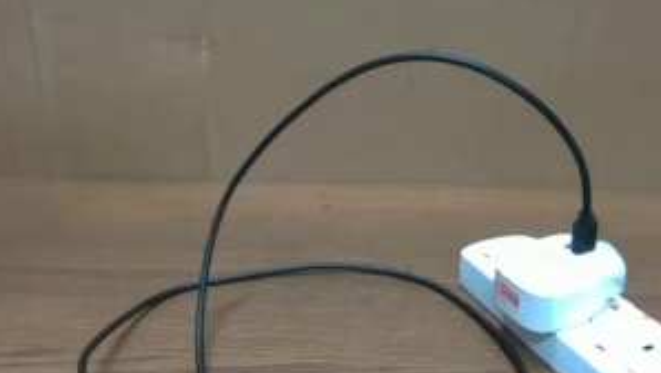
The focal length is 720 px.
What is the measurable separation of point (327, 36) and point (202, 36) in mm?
105

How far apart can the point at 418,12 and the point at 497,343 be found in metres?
0.284

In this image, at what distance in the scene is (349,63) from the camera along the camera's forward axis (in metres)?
0.603

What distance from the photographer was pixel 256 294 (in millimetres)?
477

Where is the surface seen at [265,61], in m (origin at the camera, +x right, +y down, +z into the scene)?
(-0.055, -0.105, 0.610)

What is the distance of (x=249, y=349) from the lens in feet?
1.385

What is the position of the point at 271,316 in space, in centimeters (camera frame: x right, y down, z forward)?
(-3.7, 8.2, 45.1)

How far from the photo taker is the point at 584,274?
0.386 m

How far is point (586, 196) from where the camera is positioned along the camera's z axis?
393 mm

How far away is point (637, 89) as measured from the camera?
0.586 m

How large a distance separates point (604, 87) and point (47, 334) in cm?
45.7

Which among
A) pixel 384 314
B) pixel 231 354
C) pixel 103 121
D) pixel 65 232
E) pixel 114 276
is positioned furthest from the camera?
pixel 103 121

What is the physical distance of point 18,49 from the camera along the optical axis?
629 mm

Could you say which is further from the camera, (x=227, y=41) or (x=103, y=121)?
(x=103, y=121)

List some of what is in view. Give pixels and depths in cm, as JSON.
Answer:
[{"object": "charger", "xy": [409, 58], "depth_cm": 57.1}]

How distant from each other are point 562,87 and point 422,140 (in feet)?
0.402

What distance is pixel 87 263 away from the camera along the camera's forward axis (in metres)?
0.521
